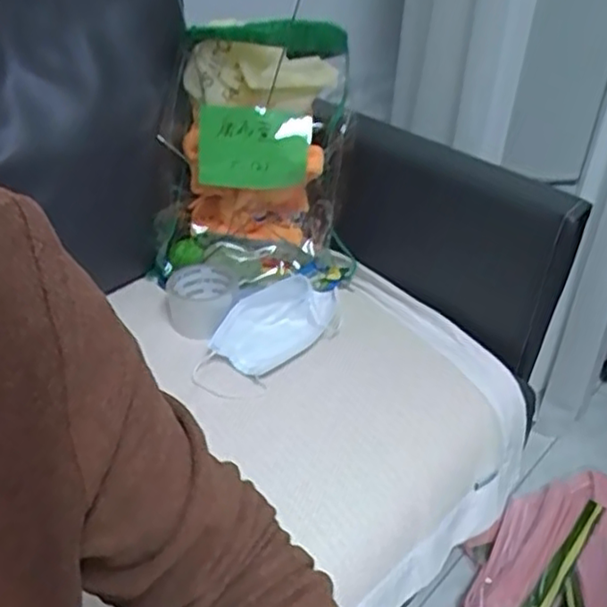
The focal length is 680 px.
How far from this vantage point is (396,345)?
35.24 inches

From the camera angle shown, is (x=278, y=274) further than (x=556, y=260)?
Yes

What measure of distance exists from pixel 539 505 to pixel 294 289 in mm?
580

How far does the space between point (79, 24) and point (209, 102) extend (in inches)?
7.08

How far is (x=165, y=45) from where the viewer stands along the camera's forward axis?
89.2 centimetres

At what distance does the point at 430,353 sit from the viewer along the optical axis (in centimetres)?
87.5

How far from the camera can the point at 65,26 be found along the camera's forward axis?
2.793 feet

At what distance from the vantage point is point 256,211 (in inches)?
36.02

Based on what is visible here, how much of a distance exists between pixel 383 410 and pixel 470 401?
4.43 inches

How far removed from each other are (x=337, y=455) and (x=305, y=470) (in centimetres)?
4.0

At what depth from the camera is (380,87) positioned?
1.032m

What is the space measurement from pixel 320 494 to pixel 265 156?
0.417m

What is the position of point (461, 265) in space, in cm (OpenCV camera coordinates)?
(24.4, -5.8, 104.7)

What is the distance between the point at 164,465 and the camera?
0.322m

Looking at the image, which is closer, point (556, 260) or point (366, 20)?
point (556, 260)

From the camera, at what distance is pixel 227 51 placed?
849mm

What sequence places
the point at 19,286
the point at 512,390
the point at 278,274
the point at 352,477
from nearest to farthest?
the point at 19,286, the point at 352,477, the point at 512,390, the point at 278,274

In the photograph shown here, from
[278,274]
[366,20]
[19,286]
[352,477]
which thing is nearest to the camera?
[19,286]

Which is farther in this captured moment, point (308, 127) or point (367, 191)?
point (367, 191)

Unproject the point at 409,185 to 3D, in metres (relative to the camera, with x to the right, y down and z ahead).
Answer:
(0.157, -0.175, 1.010)

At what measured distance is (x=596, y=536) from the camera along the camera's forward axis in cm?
107.8

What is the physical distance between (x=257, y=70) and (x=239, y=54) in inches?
1.28

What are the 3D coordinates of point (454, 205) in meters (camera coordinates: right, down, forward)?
(0.212, -0.137, 0.952)
